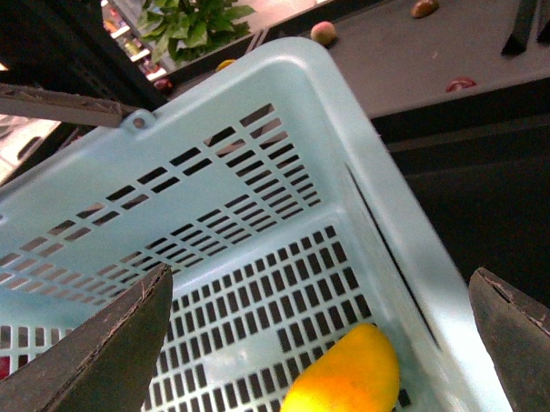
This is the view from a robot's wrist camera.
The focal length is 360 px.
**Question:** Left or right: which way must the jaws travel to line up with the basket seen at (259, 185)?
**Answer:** Left.

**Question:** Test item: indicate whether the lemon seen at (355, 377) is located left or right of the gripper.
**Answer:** Right.

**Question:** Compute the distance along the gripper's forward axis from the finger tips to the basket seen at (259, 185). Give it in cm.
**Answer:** Approximately 18.9 cm.

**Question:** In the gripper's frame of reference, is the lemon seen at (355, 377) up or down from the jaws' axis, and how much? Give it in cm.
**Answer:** 16.3 cm down.

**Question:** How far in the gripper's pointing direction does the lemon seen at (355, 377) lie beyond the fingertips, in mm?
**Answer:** Approximately 78 mm.

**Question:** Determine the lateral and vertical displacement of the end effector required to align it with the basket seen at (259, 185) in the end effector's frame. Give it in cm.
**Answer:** 3.5 cm to the left, then 7.1 cm down.

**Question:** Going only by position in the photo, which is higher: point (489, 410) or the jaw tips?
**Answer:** The jaw tips.

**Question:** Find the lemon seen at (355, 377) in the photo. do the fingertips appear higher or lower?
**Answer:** Higher.

